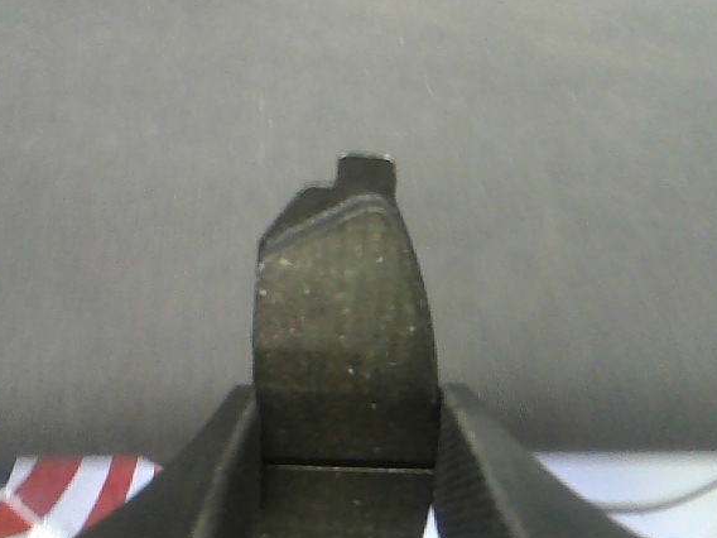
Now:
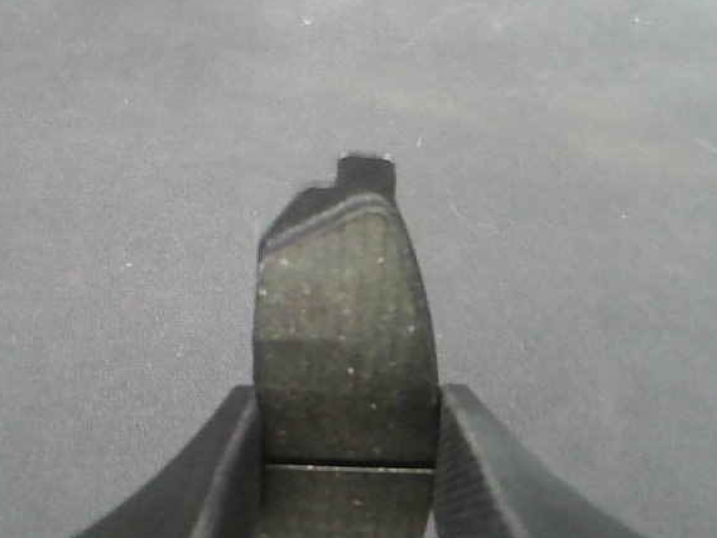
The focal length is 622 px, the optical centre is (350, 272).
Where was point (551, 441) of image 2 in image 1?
[502, 250]
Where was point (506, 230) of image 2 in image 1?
[473, 103]
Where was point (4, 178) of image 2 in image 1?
[47, 66]
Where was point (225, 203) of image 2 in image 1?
[234, 85]
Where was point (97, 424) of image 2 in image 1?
[134, 238]
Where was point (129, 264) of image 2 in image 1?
[155, 128]
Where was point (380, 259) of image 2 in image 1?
moved
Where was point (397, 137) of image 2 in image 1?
[381, 35]
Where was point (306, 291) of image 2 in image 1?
moved
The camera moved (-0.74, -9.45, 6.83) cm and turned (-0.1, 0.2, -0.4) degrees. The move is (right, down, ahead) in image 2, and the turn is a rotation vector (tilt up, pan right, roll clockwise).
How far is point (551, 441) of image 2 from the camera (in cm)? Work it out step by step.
In image 1: (502, 250)
Lens distortion: small
Corrected for the turn = (502, 250) rotated by (0.1, -0.2, 0.4) degrees = (500, 250)
Shift in y = 250 - 441 = -191 px
Pixels from centre = 250 - 272 = -22 px
Depth = (focal length * move down - pixels from centre * move ahead) / shift = (622 * (-9.45) - (-22) * 6.83) / (-191) = (-5877.9 - (-150.26)) / (-191) = -5727.64 / (-191) = 30.0 cm
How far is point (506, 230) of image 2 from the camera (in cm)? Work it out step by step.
In image 1: (473, 103)
Lens distortion: small
Corrected for the turn = (473, 103) rotated by (0.1, -0.2, 0.4) degrees = (472, 103)
Shift in y = 103 - 230 = -127 px
Pixels from centre = 103 - 272 = -169 px
Depth = (focal length * move down - pixels from centre * move ahead) / shift = (622 * (-9.45) - (-169) * 6.83) / (-127) = (-5877.9 - (-1154.27)) / (-127) = -4723.63 / (-127) = 37.2 cm
